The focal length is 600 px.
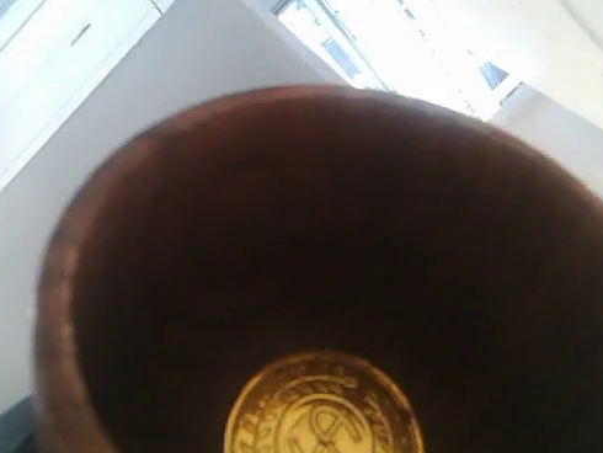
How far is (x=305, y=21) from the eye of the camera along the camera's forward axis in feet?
9.415

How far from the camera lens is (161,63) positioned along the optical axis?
168.9 centimetres

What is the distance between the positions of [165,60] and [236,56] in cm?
23.2

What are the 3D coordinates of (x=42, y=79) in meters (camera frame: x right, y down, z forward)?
(-1.042, -0.592, 2.455)

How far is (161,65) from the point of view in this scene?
1.686 meters

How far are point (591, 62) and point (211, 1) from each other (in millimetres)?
1452

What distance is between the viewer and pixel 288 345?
0.118m

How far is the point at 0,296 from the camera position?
1.467m

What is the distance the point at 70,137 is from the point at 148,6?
98.3cm

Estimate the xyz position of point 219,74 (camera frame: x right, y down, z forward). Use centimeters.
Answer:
(-21.4, -39.7, 158.2)

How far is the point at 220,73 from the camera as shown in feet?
5.189

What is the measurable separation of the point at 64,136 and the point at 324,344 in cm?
170.4

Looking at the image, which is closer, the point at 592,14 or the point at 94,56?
the point at 592,14

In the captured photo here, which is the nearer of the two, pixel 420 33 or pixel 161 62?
pixel 161 62

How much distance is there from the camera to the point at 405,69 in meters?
2.798

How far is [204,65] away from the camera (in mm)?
1621

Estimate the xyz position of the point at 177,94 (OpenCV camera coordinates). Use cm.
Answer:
(-32.9, -35.2, 161.1)

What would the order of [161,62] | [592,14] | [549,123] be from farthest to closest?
[161,62] > [549,123] > [592,14]

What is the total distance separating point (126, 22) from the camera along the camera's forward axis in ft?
8.051

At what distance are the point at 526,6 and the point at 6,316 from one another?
1327 mm

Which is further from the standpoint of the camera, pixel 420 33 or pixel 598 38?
pixel 420 33

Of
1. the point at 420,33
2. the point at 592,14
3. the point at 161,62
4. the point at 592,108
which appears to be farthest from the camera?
the point at 420,33

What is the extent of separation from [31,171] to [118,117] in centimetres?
27.9
